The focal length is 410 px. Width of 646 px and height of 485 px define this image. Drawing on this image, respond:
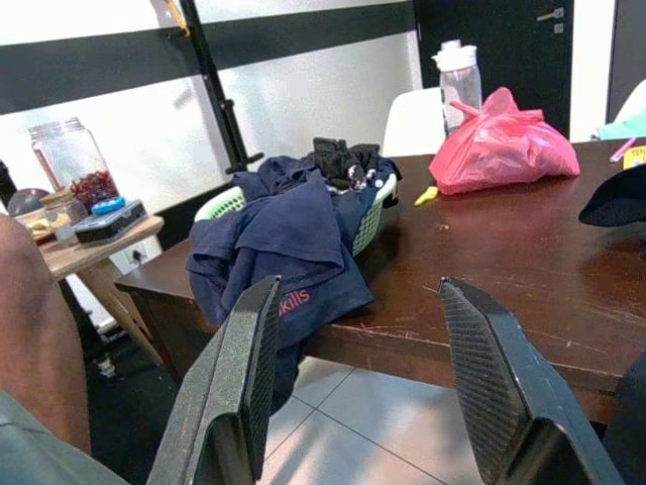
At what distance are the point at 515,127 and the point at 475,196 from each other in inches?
4.94

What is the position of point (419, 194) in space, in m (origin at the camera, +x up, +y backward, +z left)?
(0.080, -0.761, -0.179)

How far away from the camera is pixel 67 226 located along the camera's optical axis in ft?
2.89

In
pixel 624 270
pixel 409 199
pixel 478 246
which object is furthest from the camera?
pixel 409 199

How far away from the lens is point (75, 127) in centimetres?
94.8

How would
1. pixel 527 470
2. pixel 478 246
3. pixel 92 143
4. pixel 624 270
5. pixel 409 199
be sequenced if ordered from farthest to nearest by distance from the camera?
pixel 92 143 → pixel 409 199 → pixel 478 246 → pixel 624 270 → pixel 527 470

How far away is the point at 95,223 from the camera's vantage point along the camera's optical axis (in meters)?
0.85

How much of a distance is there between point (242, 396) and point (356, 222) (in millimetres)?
411

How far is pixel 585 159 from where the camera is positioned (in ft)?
2.37

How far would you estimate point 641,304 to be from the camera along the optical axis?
0.37m

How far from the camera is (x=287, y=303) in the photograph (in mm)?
438

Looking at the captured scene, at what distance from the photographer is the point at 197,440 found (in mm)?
63

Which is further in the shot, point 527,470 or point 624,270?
point 624,270

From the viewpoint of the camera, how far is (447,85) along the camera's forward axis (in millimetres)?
763

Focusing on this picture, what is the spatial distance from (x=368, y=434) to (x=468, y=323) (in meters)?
1.12

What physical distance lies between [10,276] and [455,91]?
28.64 inches

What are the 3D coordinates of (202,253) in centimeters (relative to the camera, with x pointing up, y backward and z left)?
(-1.7, -45.7, 13.5)

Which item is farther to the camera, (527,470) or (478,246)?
(478,246)

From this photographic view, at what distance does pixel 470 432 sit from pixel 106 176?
3.414 ft

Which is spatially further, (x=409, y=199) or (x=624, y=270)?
(x=409, y=199)

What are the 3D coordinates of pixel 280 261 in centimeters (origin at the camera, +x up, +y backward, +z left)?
(-2.6, -44.4, 4.7)

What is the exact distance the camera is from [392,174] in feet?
1.93

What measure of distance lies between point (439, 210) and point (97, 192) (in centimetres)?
75.1
